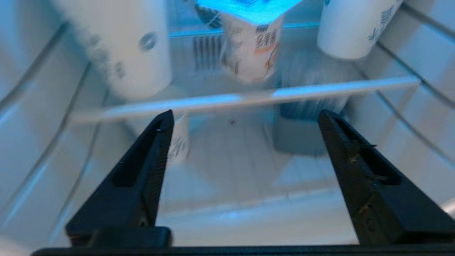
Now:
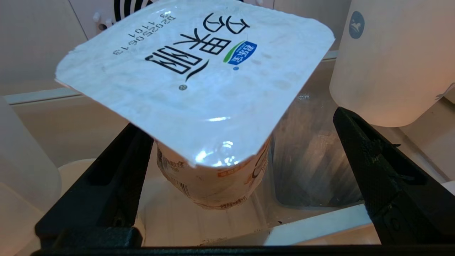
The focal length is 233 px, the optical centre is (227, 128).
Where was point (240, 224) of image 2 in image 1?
[261, 150]
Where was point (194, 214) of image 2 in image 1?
[230, 142]
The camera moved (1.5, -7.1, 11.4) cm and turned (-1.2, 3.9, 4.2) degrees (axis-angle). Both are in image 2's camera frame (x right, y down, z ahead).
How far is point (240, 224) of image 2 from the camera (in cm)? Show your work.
Match in image 1: (261, 150)
Lens distortion: small
Corrected for the turn = (261, 150) rotated by (1.2, -3.9, -4.2) degrees = (246, 143)
Shift in y = 143 − 224 = -81 px
Pixels from centre = 143 − 128 = 15 px
Depth = (focal length × move down − pixels from centre × move ahead) ÷ shift = (233 × (-7.1) − 15 × 11.4) ÷ (-81) = (-1654.3 − 171) ÷ (-81) = -1825.3 ÷ (-81) = 22.5 cm
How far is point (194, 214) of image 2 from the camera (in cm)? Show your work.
Match in image 1: (230, 142)
Lens distortion: small
Corrected for the turn = (230, 142) rotated by (1.2, -3.9, -4.2) degrees = (215, 137)
Shift in y = 137 − 214 = -77 px
Pixels from centre = 137 − 128 = 9 px
Depth = (focal length × move down − pixels from centre × move ahead) ÷ shift = (233 × (-7.1) − 9 × 11.4) ÷ (-77) = (-1654.3 − 102.6) ÷ (-77) = -1756.9 ÷ (-77) = 22.8 cm
